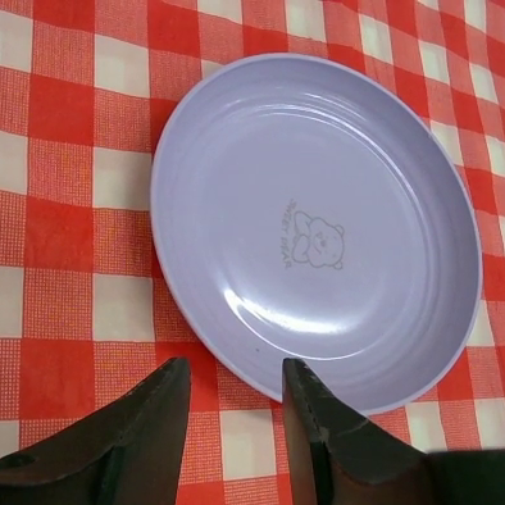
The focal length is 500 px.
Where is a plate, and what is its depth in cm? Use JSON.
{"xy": [317, 231], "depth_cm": 28.2}
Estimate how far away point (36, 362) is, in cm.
20.6
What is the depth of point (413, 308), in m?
0.296
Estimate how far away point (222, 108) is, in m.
0.260
